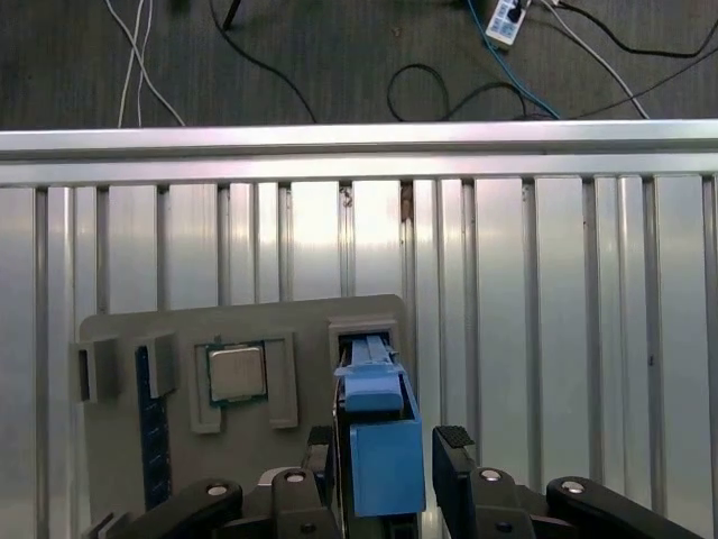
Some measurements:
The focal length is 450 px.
**Question:** Given 4 inches, is the upright disk seen at (377, 386) nearer the camera than that?
[1] Yes
[2] No
**Answer:** 2

**Question:** depth of the spot at (496, 264)
[1] 24.2 inches
[2] 51.1 inches
[3] 11.4 inches
[4] 108.0 inches
**Answer:** 3

**Question:** Please give distance of the spot at (273, 297) from the tabletop seen at (561, 337).
[1] 7.5 inches
[2] 13.9 inches
**Answer:** 1

